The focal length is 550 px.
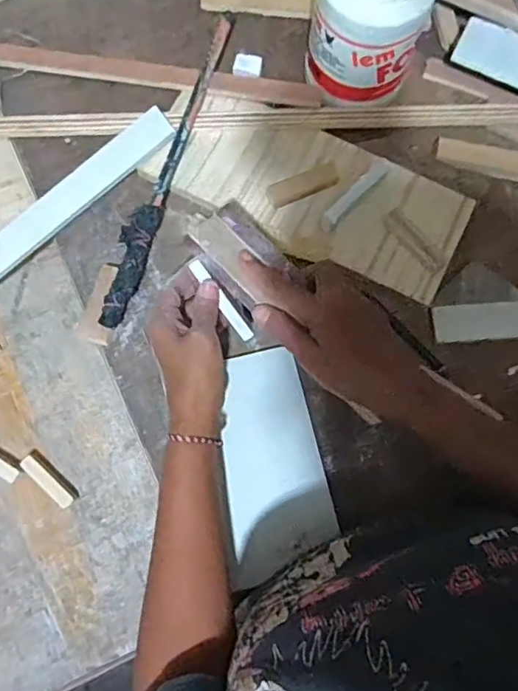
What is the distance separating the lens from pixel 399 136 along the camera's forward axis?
1.770ft

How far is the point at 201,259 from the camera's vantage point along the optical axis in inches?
16.41

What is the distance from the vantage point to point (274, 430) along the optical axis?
0.47m

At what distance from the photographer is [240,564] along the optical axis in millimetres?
449

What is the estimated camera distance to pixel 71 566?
51.1 centimetres

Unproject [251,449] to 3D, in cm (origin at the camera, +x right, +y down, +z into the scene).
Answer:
(-0.7, 9.0, 47.3)

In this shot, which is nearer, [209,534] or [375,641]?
[375,641]

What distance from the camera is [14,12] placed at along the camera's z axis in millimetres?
584

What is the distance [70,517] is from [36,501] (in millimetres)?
36

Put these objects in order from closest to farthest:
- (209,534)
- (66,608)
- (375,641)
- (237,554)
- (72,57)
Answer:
(375,641), (209,534), (237,554), (66,608), (72,57)

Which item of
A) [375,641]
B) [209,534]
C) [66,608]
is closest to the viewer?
[375,641]

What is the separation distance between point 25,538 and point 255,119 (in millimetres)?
453

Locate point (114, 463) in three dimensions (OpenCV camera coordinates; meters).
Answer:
(-0.140, 0.115, 0.532)

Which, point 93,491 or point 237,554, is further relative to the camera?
point 93,491

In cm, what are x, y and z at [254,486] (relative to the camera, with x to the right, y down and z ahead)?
(-0.3, 12.0, 46.7)

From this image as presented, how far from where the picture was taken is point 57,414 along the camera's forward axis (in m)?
0.54

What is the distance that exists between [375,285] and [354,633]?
0.31 meters

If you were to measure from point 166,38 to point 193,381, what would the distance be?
381mm

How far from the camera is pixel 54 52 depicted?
55.7cm

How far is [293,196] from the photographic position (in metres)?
0.51

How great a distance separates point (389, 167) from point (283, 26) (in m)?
0.20

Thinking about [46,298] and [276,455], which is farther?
[46,298]

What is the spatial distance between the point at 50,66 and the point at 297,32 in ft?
0.83
